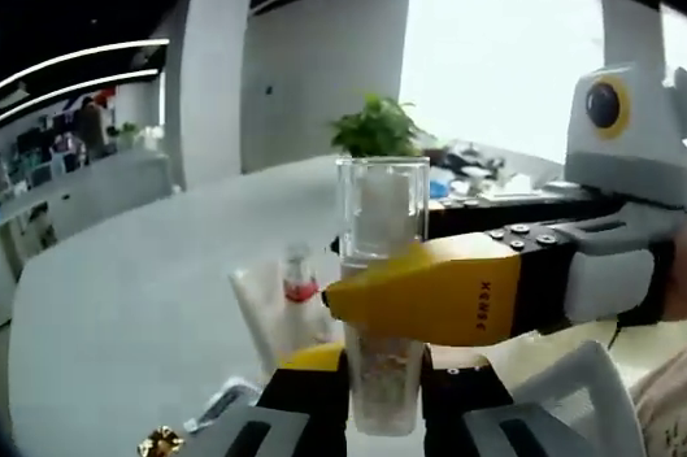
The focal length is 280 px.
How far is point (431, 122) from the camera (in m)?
2.21
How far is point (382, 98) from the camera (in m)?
1.00
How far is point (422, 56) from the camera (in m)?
2.02
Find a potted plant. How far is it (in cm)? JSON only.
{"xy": [379, 130], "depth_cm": 94.0}
